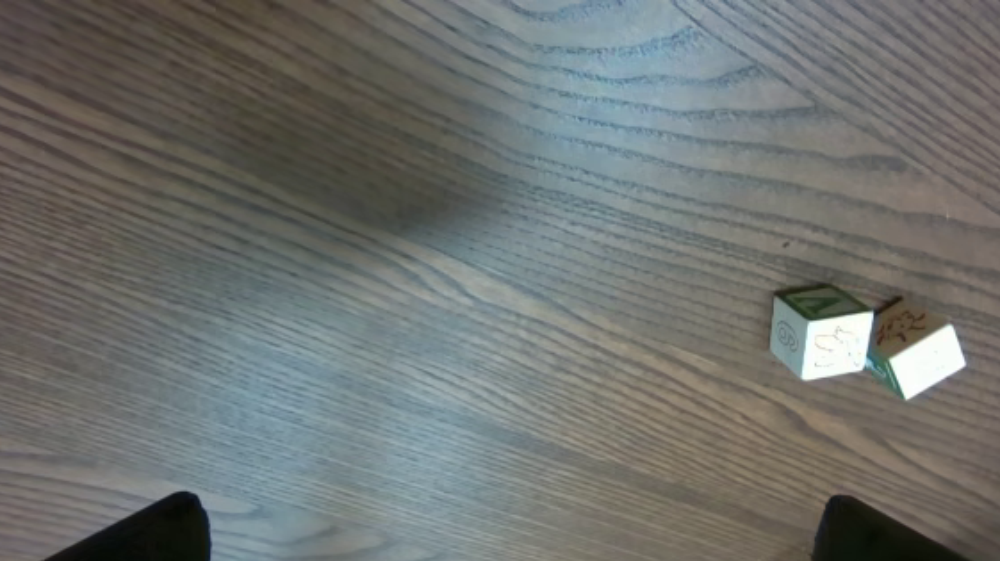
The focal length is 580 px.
1. Is the fingertip distance to the block located at (819, 321) shorter than 100 millimeters? Reply YES or NO.
NO
